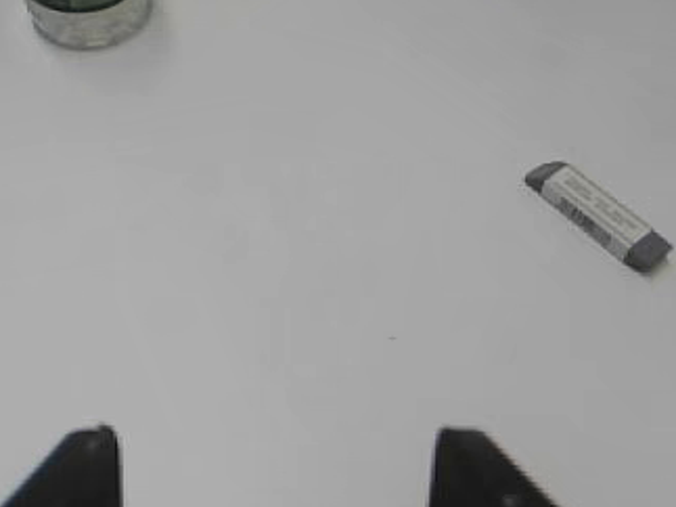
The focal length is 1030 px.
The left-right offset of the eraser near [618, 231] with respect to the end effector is 14.5 centimetres to the right.
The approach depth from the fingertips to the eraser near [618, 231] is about 28.9 centimetres.
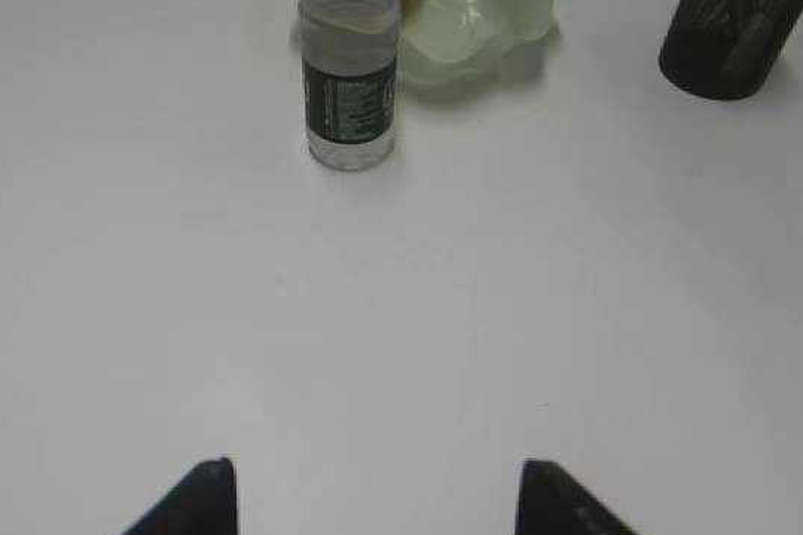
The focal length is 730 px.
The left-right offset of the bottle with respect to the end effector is 0.9 centimetres to the left.
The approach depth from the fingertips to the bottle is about 34.0 centimetres.
